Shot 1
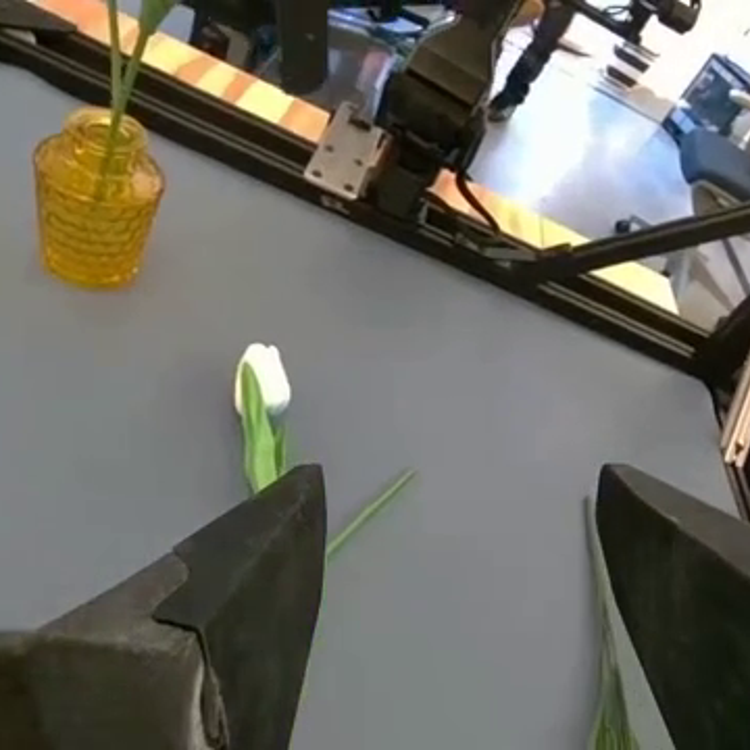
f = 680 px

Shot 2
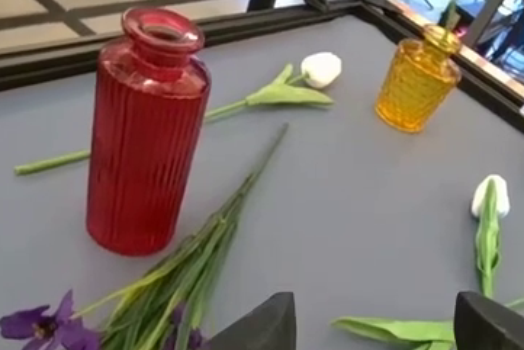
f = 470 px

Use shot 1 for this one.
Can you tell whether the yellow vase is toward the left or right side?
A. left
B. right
A
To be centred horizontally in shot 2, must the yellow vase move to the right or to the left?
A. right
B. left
B
